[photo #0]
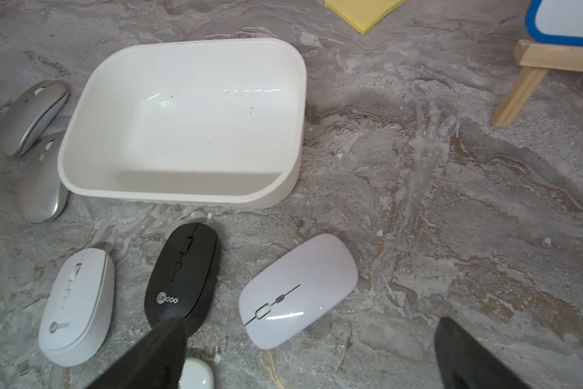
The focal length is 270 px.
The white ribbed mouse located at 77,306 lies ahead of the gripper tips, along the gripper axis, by 116 mm.
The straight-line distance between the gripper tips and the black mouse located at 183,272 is 200 mm.
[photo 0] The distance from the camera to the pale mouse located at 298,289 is 239 mm.
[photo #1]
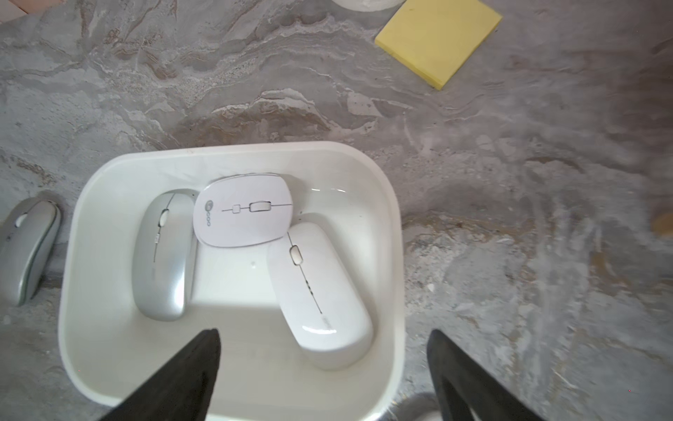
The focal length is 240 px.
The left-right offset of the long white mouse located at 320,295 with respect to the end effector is 3 mm left.
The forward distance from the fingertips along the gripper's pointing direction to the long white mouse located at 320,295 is 70 mm.
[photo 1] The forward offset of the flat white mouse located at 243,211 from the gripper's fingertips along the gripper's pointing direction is 112 mm.
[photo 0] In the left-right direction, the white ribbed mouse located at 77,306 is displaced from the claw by 221 mm left.
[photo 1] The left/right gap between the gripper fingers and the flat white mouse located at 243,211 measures 68 mm left.
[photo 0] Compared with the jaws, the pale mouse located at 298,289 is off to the left.
